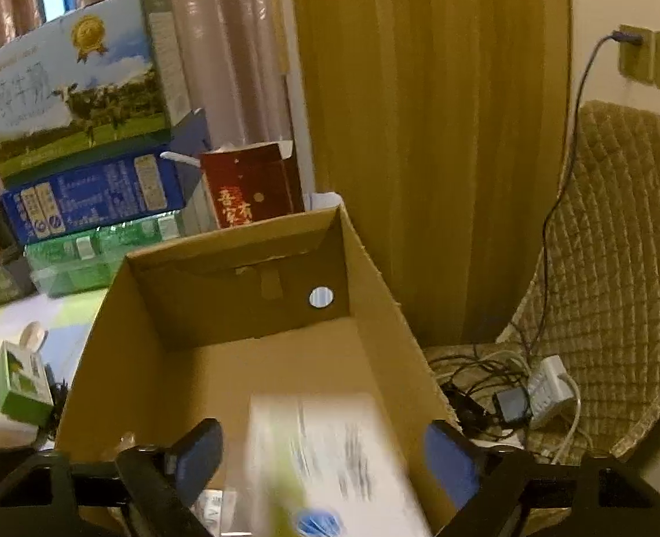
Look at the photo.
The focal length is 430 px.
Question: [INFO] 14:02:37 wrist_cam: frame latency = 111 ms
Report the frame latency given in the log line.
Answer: The frame latency is 111 ms.

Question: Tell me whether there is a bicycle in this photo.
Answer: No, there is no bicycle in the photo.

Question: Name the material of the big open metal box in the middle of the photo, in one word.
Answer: Cardboard

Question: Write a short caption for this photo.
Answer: Gripper over an open box in a cluttered room

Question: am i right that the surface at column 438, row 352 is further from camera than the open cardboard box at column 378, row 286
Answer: Yes.

